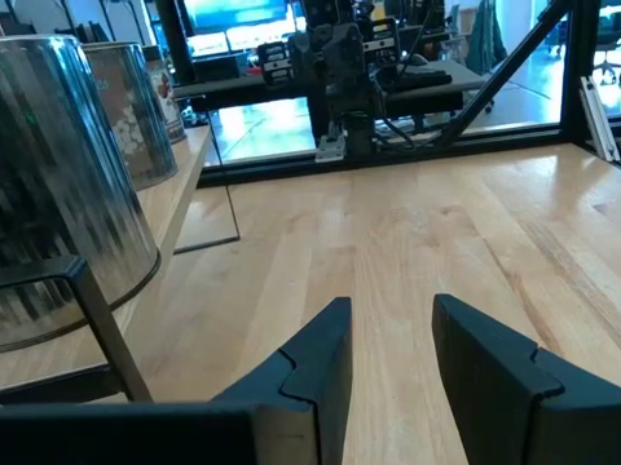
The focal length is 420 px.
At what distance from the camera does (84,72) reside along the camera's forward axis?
0.510ft

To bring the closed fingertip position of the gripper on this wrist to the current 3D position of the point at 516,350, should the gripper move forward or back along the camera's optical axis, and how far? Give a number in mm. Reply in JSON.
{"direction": "back", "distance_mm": 39}

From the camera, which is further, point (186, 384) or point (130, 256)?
point (186, 384)

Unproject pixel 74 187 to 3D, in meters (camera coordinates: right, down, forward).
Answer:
(-0.075, -0.014, 0.141)

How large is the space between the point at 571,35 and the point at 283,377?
30.08 inches

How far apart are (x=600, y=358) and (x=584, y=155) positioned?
1.560 ft

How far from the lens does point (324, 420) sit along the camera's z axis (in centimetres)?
6.4

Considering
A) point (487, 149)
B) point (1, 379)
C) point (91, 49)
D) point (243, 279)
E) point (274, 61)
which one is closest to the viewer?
point (1, 379)

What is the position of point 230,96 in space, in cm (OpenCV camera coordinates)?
(-19.7, -34.3, 107.7)

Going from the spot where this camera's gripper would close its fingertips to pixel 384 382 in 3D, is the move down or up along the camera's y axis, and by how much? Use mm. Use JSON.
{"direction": "down", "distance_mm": 88}

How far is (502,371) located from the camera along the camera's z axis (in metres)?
0.064

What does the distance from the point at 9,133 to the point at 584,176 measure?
644mm

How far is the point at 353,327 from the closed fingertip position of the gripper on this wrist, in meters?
0.258

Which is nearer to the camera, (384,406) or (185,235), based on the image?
(384,406)

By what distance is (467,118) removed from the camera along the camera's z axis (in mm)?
710

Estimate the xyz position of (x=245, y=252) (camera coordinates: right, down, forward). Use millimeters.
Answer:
(-78, 25, 522)

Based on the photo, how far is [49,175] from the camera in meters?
0.134

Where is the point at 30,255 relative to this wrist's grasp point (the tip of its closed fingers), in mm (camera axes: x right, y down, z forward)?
(-104, -13, 26)

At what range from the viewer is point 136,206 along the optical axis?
0.178 metres

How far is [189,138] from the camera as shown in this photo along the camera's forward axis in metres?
0.441

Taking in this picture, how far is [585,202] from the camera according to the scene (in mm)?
490

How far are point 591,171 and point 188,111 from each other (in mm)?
950

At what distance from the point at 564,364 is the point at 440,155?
2.347 feet

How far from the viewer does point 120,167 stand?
0.169 metres

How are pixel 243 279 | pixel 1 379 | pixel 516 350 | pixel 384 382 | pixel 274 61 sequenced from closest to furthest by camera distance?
pixel 516 350 → pixel 1 379 → pixel 384 382 → pixel 243 279 → pixel 274 61

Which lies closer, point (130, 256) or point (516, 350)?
point (516, 350)

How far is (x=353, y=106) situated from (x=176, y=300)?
0.436m
